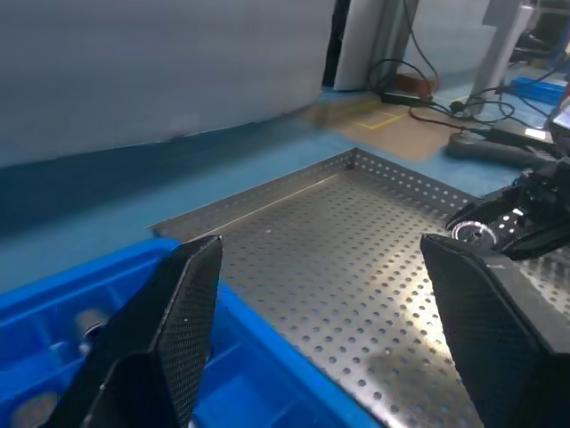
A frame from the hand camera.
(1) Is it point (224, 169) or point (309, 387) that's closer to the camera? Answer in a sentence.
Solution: In the comparison between point (224, 169) and point (309, 387), the closer to the camera is point (309, 387).
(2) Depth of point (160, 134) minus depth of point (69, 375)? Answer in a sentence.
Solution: The depth gap between point (69, 375) and the farther point (160, 134) is 42.0 cm.
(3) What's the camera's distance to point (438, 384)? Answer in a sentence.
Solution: Along the camera's viewing axis, point (438, 384) is 28.4 cm out.
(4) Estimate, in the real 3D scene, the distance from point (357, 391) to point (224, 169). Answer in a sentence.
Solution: Measured point to point, point (357, 391) and point (224, 169) are 39.4 cm apart.
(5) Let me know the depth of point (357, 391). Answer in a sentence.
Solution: The distance from the camera to point (357, 391) is 27.1 cm.
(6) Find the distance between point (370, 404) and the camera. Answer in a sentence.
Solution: Relative to the camera, point (370, 404) sits at a depth of 26.3 cm.
